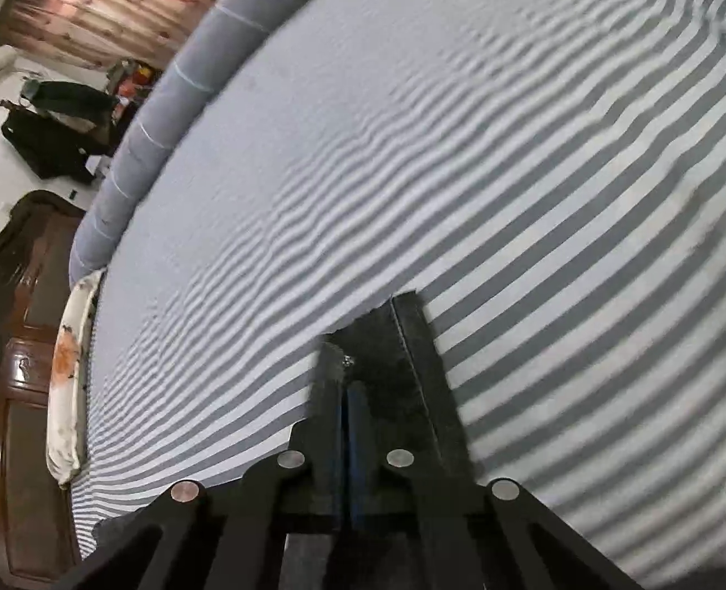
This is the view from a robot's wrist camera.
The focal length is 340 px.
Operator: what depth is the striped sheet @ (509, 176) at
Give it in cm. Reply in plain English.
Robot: 15.1 cm, roughly.
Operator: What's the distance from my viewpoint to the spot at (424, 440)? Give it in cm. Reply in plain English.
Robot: Approximately 13.5 cm.
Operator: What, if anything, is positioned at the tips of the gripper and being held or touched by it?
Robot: A piece of dark fabric
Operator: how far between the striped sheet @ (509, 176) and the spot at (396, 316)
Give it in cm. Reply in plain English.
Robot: Straight line: 9.1 cm.
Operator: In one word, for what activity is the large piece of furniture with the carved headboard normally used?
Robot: Sleeping
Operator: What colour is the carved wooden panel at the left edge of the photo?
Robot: Dark brown
